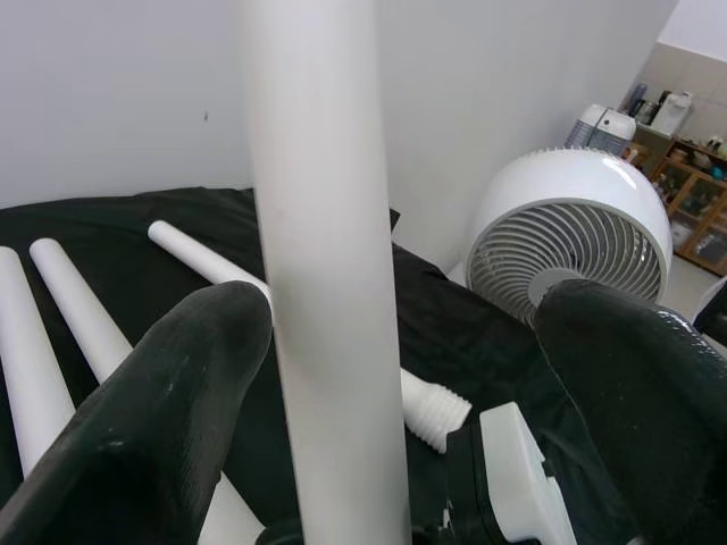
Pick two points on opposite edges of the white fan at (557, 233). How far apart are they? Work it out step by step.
Real span ≈ 28.6 cm
Endpoints: (469, 252), (665, 211)
Apparent span = √((665 − 469)² + (252 − 211)²) = 200 px
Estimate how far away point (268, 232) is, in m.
0.101
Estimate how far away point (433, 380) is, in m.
0.528
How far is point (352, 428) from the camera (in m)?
0.107
